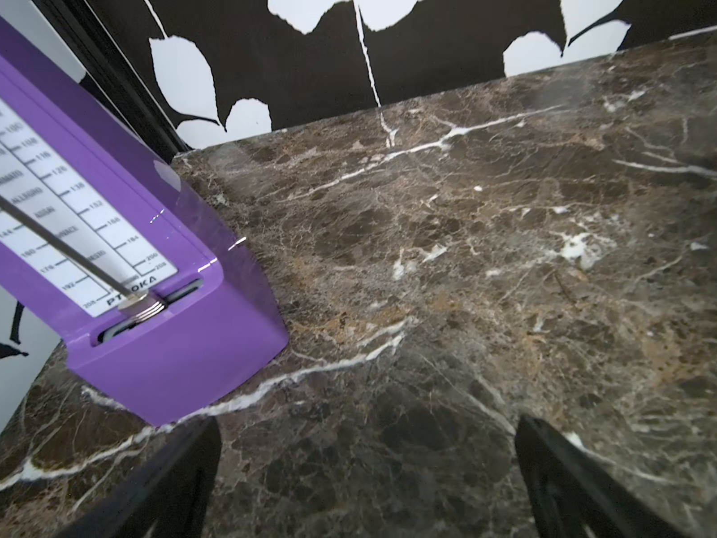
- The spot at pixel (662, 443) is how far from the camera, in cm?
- It's 12.7 cm away.
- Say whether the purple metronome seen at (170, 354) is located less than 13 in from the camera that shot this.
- Yes
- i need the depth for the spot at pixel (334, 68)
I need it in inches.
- 14.5 in.
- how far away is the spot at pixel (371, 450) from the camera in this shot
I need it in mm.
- Looks like 153 mm.
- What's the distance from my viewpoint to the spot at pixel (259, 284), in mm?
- About 212 mm.
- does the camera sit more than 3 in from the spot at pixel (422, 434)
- Yes
